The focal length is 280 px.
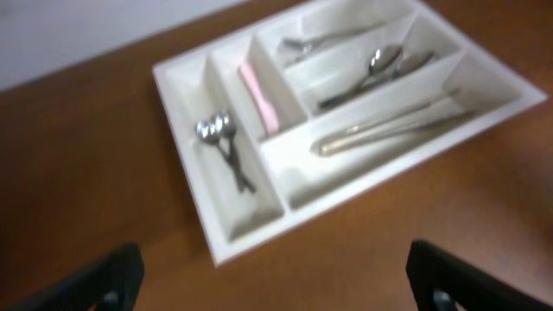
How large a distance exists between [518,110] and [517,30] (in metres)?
0.216

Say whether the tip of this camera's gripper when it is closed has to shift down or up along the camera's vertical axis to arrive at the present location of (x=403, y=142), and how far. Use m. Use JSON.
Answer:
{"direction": "up", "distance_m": 0.052}

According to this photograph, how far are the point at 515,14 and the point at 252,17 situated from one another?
0.457 metres

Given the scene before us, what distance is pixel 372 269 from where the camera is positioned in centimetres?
31.9

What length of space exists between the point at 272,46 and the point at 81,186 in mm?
378

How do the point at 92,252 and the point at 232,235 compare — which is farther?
the point at 92,252

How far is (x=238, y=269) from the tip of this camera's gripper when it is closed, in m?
0.267

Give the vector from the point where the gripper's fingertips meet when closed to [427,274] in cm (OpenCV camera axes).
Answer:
(4.6, 0.2, -1.2)

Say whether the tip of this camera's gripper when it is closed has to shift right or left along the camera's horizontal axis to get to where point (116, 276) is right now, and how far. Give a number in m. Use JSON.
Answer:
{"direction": "left", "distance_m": 0.045}

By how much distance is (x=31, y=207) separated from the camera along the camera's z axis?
0.414 meters

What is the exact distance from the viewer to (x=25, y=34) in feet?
1.610

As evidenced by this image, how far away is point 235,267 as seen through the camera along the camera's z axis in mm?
339

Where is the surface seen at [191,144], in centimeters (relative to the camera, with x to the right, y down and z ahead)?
(-11.4, -1.5, 37.3)

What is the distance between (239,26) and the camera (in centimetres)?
54.7

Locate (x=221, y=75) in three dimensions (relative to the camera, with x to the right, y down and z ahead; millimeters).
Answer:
(-84, -123, 427)

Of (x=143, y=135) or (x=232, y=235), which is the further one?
(x=143, y=135)

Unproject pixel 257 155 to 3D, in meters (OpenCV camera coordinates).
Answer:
(-0.024, -0.001, 0.354)

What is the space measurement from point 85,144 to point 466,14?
680mm

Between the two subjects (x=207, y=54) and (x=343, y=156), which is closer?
(x=343, y=156)

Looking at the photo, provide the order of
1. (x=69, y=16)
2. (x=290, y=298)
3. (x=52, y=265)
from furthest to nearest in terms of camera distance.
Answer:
(x=69, y=16), (x=52, y=265), (x=290, y=298)

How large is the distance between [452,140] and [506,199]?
105 millimetres

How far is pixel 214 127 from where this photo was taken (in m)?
0.411

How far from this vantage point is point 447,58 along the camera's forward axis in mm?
383

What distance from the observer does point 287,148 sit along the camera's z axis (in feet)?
1.248

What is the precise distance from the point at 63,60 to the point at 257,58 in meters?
0.400

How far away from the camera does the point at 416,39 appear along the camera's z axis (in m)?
0.451

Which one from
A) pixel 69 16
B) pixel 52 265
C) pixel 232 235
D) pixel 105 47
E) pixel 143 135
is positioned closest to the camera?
pixel 232 235
